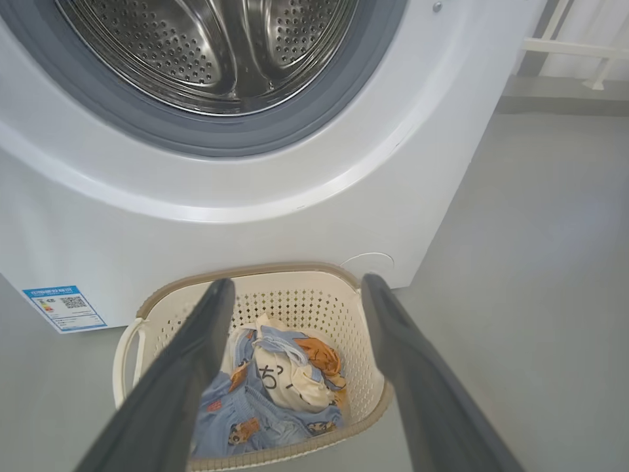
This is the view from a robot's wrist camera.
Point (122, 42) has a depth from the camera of 30.4 cm.
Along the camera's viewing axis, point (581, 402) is 48.1 cm out.
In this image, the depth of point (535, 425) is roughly 45.5 cm.
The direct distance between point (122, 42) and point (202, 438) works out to 42.6 cm.
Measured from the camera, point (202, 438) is 35.1 cm away.
